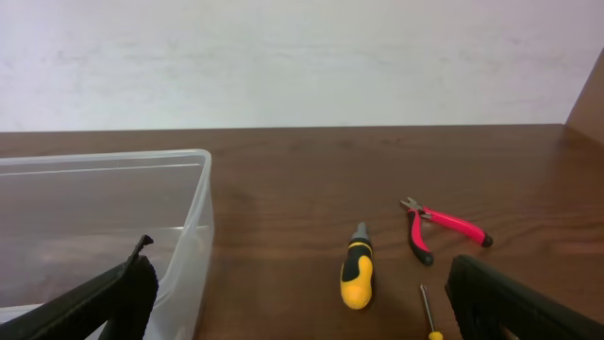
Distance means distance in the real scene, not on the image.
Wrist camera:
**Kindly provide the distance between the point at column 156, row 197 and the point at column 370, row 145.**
roughly 0.360m

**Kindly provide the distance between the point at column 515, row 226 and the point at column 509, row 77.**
roughly 0.343m

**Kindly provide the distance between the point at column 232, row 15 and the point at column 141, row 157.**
roughly 0.317m

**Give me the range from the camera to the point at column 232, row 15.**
roughly 0.502m

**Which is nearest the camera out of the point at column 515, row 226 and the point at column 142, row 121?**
the point at column 515, row 226

